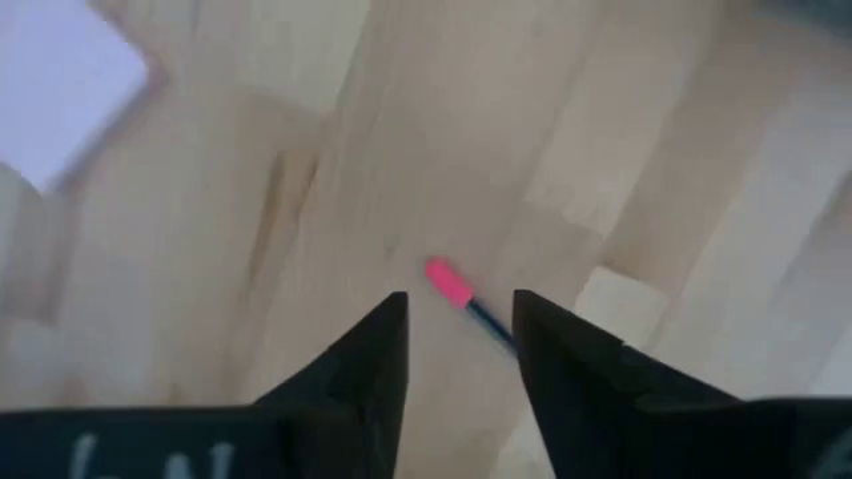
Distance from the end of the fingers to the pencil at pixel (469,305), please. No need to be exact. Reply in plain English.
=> That's about 10 centimetres.
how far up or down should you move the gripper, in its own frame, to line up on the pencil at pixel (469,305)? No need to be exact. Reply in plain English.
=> It's 5 centimetres down.
